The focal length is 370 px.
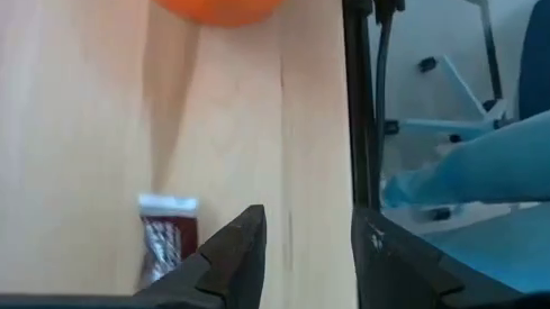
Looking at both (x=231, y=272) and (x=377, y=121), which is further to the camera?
(x=377, y=121)

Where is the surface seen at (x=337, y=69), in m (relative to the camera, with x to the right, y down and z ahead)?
(0.044, -0.060, 0.256)

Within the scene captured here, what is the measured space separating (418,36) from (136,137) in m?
1.67

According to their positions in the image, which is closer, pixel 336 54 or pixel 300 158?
pixel 300 158

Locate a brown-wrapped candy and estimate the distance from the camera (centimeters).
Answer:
[165,242], 17.4 centimeters

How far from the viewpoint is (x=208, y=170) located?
20.1 centimetres

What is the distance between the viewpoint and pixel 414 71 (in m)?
1.55

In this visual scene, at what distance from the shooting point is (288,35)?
0.800 feet

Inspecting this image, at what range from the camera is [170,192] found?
0.19 meters

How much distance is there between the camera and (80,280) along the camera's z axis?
0.16 meters

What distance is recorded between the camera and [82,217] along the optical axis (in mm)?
170

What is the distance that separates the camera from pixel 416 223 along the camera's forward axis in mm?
1270

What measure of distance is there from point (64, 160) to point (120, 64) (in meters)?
0.06

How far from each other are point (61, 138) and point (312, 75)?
152 millimetres

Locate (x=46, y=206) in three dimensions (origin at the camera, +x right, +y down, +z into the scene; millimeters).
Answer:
(-104, 24, 165)

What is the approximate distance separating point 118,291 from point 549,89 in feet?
3.77

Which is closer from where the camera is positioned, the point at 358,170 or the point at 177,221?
the point at 177,221

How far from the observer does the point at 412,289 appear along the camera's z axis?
6.8 centimetres
